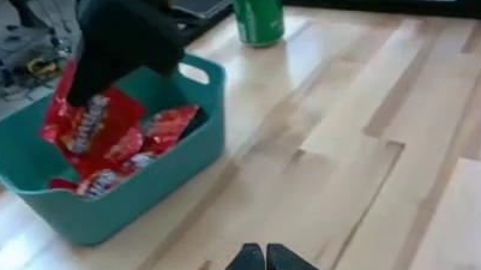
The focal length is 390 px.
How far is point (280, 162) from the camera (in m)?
0.36
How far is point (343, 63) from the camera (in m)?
0.47
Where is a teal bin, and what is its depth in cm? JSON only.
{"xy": [24, 160], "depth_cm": 37.1}
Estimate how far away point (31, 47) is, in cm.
301.7
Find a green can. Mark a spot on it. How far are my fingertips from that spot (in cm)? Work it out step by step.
Where the fingertips would meet: at (264, 259), depth ≈ 11.0 cm
Green can: at (264, 10), depth ≈ 50.3 cm
Ahead = object depth − fingertip depth = 50.3 − 11.0 = 39.3 cm
Right of the fingertips ≈ 3.6 cm
Down from the fingertips ≈ -25.5 cm
Distance = √(ahead² + right² + down²) = √(39.3² + 3.6² + (-25.5)²) = 47.0 cm
